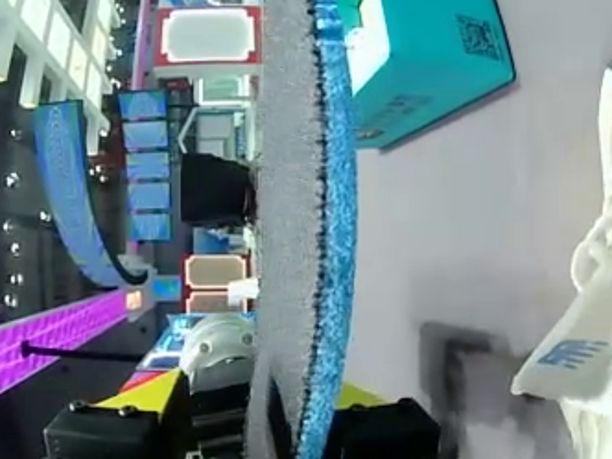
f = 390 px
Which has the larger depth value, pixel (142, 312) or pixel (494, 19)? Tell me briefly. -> Of pixel (142, 312) and pixel (494, 19), the one sitting further away is pixel (142, 312).
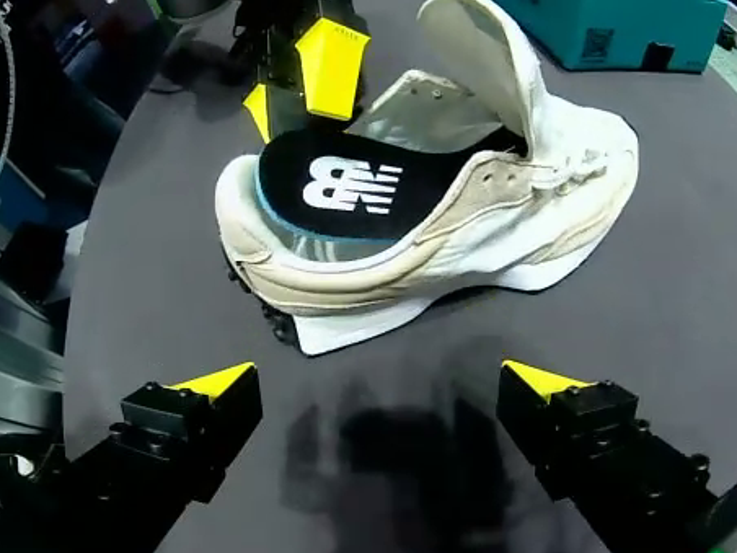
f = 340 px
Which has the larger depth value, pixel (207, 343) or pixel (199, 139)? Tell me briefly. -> Of pixel (207, 343) and pixel (199, 139), the one sitting further away is pixel (199, 139).
